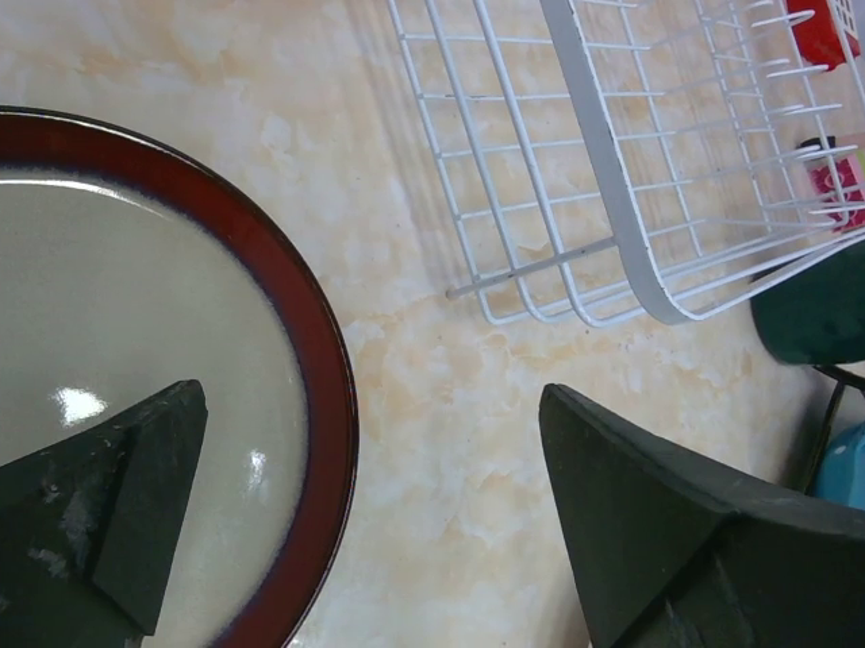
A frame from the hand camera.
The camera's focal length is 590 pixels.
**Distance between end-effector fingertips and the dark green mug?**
397 mm

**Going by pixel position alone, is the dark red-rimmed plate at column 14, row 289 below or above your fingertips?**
above

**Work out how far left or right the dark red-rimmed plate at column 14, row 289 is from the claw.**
left 113 mm

